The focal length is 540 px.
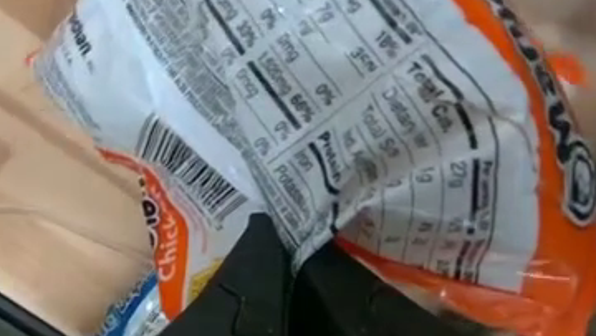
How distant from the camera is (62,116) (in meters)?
0.25

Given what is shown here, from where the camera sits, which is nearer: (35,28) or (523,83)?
(523,83)

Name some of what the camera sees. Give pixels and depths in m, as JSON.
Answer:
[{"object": "orange-and-white noodle packet", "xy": [360, 62], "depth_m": 0.093}]

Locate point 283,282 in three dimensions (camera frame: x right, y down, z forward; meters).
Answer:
(-0.002, 0.017, 0.079)

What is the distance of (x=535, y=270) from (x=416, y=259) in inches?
0.87

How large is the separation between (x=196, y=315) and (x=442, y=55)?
0.188ft

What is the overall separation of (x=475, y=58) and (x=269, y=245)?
45 millimetres

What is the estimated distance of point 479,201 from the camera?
95mm

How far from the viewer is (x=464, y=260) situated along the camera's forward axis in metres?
0.10

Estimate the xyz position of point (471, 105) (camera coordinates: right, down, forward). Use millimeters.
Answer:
(28, -10, 92)

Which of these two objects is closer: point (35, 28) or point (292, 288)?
point (292, 288)

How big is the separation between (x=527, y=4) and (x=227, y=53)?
179 millimetres

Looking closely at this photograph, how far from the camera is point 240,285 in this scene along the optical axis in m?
0.07

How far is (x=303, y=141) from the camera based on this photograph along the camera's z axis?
9.9 cm

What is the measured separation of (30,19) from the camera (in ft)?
0.76

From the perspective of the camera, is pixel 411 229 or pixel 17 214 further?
pixel 17 214

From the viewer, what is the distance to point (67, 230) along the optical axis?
0.27m

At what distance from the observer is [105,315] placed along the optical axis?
28.8 cm
